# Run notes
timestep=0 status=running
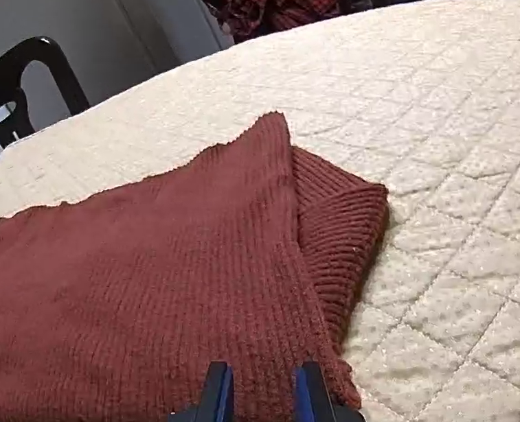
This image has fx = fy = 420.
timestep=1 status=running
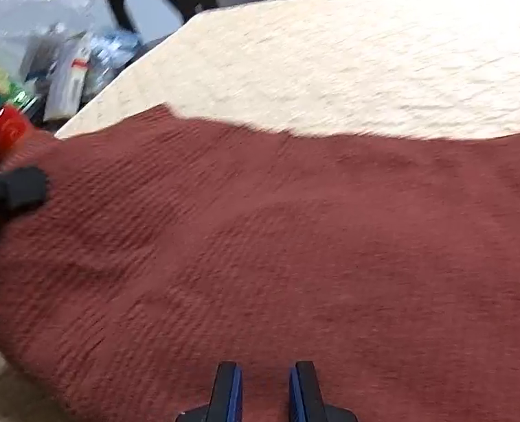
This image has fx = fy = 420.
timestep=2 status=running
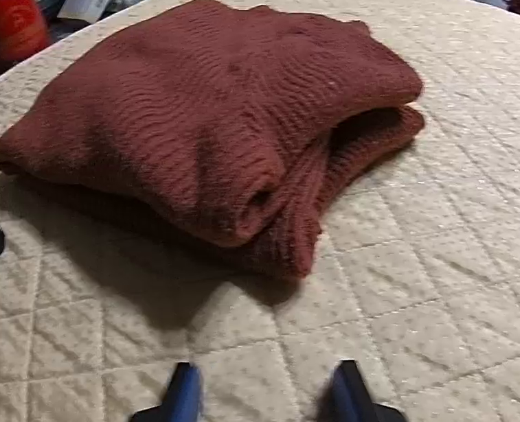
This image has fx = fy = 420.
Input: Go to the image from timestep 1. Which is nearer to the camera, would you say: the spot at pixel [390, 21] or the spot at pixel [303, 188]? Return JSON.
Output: {"estimate": "spot at pixel [303, 188]"}
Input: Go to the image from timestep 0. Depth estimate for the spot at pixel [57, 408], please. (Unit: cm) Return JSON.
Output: {"estimate_cm": 15.6}
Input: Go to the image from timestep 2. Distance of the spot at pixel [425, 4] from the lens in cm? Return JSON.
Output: {"estimate_cm": 40.1}
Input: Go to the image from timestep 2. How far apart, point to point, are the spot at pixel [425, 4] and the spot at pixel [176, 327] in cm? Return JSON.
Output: {"estimate_cm": 43.2}
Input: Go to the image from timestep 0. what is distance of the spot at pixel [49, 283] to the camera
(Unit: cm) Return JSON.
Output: {"estimate_cm": 23.4}
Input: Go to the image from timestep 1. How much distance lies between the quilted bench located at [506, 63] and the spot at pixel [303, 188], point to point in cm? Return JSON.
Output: {"estimate_cm": 19.9}
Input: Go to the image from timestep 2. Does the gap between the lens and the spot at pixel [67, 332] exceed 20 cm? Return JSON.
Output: {"estimate": false}
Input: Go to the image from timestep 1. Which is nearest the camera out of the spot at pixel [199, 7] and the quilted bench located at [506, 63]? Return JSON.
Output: {"estimate": "quilted bench located at [506, 63]"}
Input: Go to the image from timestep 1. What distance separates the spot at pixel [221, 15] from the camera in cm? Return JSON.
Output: {"estimate_cm": 63.4}
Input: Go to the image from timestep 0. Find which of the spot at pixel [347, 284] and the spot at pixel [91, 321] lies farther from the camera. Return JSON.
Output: {"estimate": "spot at pixel [91, 321]"}
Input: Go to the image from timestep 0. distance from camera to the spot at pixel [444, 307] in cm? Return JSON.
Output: {"estimate_cm": 14.8}
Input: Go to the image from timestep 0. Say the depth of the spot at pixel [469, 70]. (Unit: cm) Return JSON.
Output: {"estimate_cm": 28.6}
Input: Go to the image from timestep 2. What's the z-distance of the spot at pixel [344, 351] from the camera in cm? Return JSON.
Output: {"estimate_cm": 12.8}
